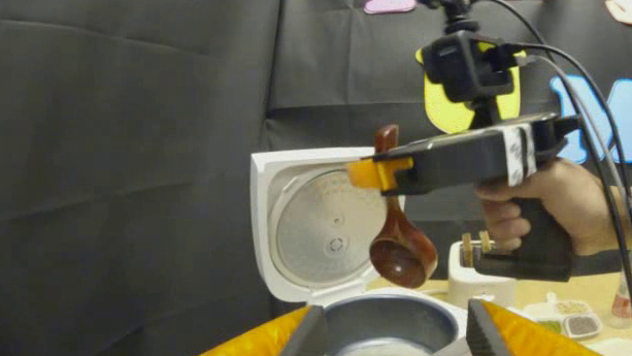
Query: What distance separates point column 267, row 37 from the camera in millimetres?
Result: 1062
Query: Please identify which of point column 212, row 32 and point column 312, row 23 is nearest the camera.
Result: point column 212, row 32
Query: Which one is more distant from the lens: point column 311, row 322 or point column 446, row 220?
Result: point column 446, row 220
